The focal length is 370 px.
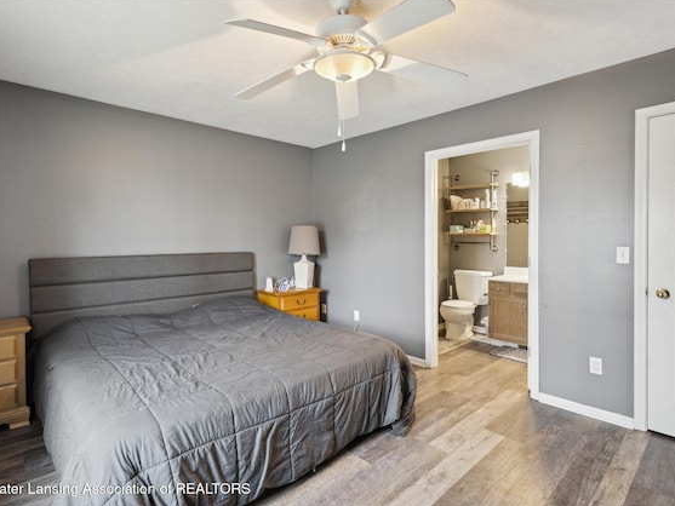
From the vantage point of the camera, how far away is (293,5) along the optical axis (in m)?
1.85

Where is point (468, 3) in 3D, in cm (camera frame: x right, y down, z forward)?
(64, -124, 186)

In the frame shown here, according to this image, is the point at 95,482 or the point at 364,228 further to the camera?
the point at 364,228

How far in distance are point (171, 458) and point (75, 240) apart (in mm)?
2360

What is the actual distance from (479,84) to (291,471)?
2.91m

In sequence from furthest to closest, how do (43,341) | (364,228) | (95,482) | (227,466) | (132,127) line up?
(364,228), (132,127), (43,341), (227,466), (95,482)

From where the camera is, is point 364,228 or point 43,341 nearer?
point 43,341

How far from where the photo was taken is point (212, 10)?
73.7 inches

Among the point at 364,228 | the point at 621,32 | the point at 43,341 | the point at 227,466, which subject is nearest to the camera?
the point at 227,466

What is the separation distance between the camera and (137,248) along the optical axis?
3.37 meters

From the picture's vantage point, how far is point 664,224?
8.11 feet

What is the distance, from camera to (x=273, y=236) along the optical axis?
4.43 m

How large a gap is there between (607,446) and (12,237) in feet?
14.4

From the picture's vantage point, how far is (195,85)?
280 centimetres

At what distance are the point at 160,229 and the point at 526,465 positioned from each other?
341 cm

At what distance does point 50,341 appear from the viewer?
255 centimetres

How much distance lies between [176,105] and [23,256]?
5.64 feet

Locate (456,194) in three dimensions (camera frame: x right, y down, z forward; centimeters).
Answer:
(174, -86, 552)

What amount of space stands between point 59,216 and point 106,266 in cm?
53

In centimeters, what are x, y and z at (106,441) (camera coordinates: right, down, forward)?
(-89, 72, 139)

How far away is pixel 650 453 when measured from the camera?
2.31m

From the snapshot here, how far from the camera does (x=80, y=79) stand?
2.63 metres

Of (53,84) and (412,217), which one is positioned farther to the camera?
(412,217)
